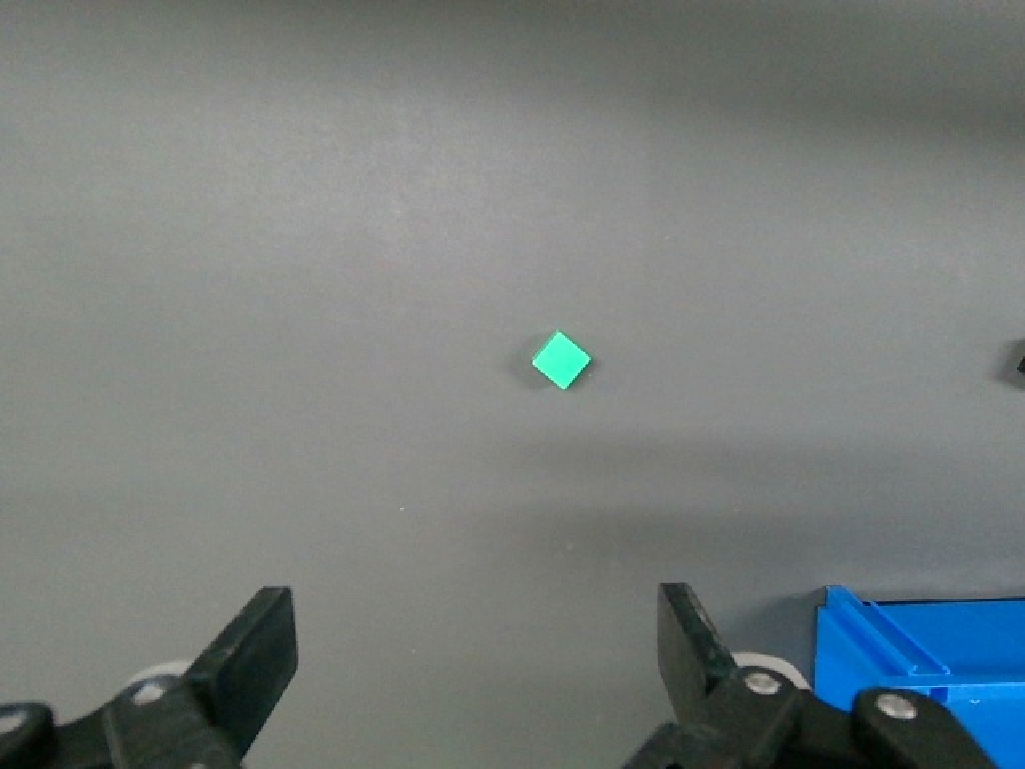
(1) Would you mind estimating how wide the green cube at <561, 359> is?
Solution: 38 millimeters
